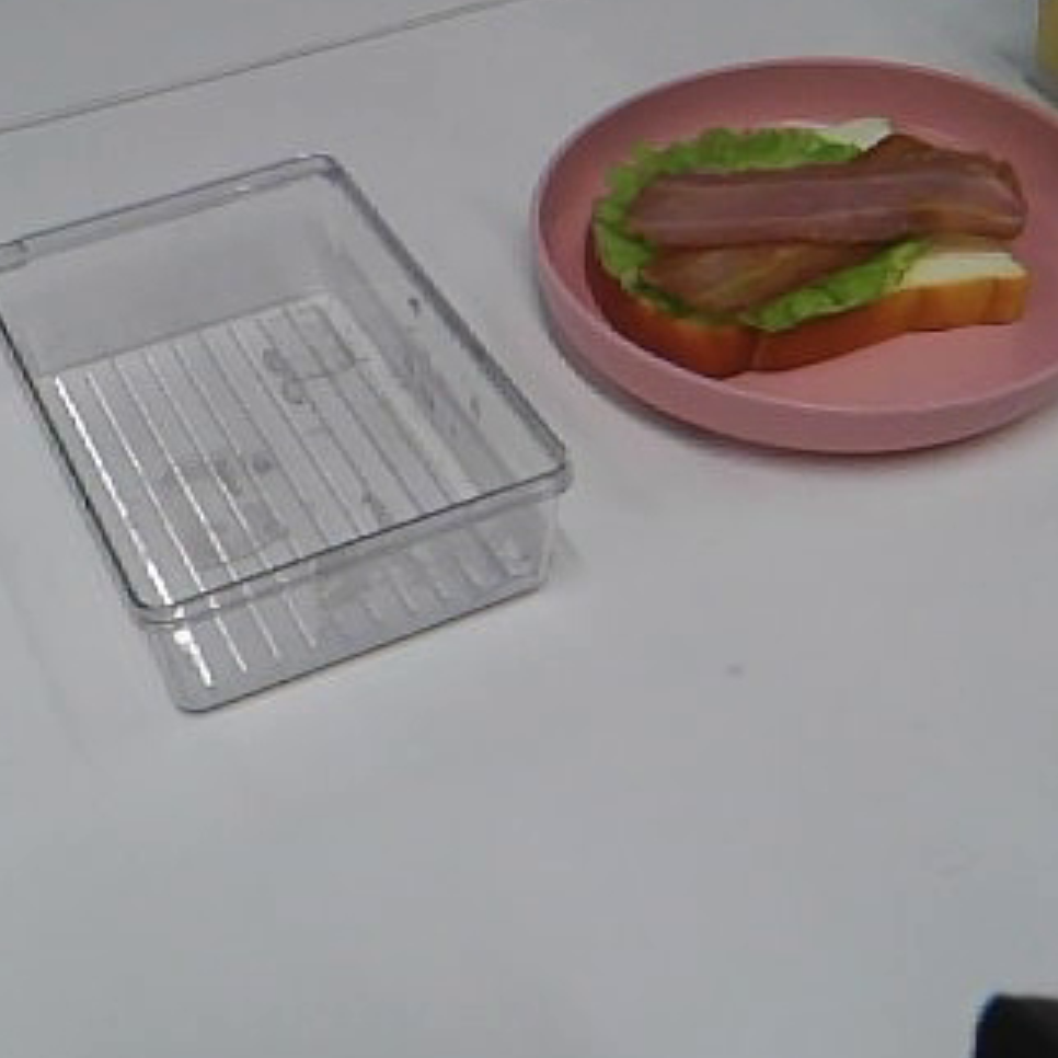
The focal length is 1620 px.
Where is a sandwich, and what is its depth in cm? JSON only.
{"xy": [780, 248], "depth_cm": 54.7}
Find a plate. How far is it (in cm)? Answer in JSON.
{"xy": [918, 389], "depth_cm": 54.8}
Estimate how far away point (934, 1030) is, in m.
0.397
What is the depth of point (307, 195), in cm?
57.0
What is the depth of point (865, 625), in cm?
48.5
